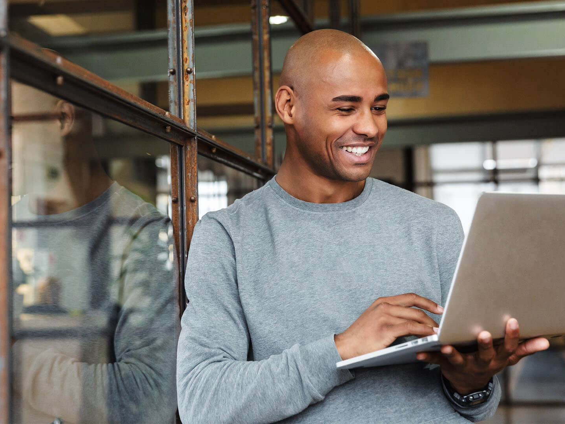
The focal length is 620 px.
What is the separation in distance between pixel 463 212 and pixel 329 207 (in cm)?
679

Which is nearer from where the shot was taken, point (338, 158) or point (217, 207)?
point (338, 158)

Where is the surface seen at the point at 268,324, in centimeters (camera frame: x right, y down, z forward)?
(-2, 18, 99)

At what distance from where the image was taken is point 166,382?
1.07 meters

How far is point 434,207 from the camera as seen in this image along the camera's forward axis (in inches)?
44.0

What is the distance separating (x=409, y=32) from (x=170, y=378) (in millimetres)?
2827

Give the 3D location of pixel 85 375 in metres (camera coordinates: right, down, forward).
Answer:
(-0.27, 0.23, 0.84)

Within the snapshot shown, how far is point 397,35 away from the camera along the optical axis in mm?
3413

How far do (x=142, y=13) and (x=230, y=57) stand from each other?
2.71 feet

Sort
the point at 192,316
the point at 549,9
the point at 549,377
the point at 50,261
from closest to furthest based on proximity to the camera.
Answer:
1. the point at 50,261
2. the point at 192,316
3. the point at 549,9
4. the point at 549,377

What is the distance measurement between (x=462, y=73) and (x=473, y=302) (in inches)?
216

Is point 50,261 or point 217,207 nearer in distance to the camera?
point 50,261

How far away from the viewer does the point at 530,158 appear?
7754mm

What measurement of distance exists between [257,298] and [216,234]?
0.13 meters

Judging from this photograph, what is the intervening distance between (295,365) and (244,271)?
199 mm

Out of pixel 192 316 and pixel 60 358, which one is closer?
pixel 60 358

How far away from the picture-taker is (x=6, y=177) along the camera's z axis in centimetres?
57

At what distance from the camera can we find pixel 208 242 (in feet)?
3.34

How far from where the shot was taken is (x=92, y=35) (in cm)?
125

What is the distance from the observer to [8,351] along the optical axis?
1.84 feet

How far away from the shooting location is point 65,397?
0.80 meters

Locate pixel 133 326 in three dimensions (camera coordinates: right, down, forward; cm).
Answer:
(-23, 18, 95)

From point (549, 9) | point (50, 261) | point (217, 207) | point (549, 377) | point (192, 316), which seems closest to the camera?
point (50, 261)
